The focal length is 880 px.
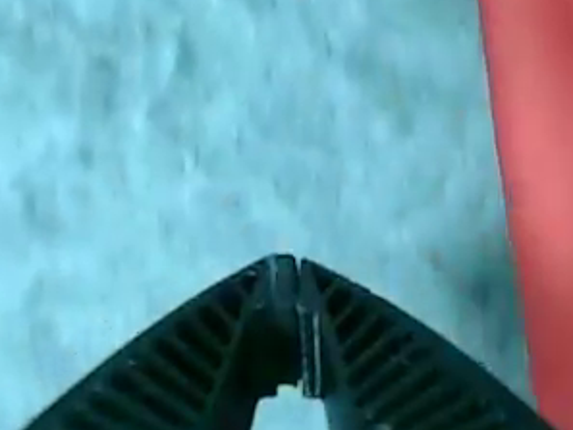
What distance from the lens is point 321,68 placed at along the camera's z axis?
0.180 meters

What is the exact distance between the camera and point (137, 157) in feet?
0.624

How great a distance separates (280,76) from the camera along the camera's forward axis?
0.181 metres

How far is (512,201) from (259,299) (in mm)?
87

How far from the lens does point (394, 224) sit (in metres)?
0.193

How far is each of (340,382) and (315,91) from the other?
90mm

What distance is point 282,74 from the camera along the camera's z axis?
181mm

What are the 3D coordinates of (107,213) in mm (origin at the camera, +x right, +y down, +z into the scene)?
(-39, -1, 196)

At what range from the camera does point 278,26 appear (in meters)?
0.177

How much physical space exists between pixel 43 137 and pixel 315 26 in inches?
2.48

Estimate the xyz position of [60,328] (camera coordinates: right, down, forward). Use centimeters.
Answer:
(-5.2, 2.6, 20.9)

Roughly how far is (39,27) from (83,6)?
0.034 ft

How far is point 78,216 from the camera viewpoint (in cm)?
19.7

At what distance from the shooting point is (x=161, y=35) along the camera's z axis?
0.587ft

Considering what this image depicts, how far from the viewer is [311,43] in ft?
0.584

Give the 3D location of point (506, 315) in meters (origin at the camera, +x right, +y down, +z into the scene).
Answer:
(0.050, 0.023, 0.202)

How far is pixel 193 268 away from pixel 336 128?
0.046 metres

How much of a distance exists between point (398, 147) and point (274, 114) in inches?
1.07
